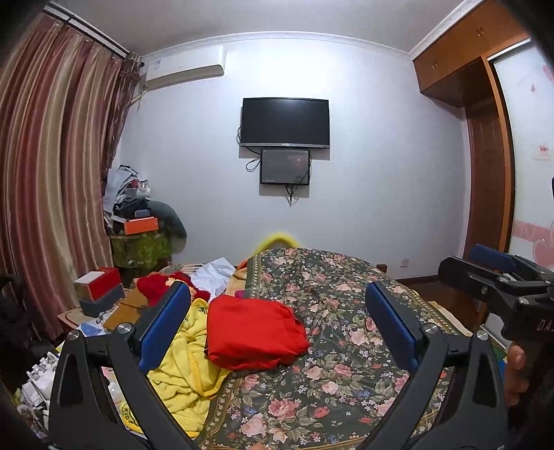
depth at the floral bedspread @ (346, 363) (meters) = 0.42
farther from lens, the rumpled yellow garment @ (184, 363) or the point at (361, 216) = point at (361, 216)
spatial distance the point at (456, 230) to the floral bedspread @ (346, 363) (meters) = 2.37
how much farther the point at (146, 163) is than the point at (424, 336) (meters) = 1.71
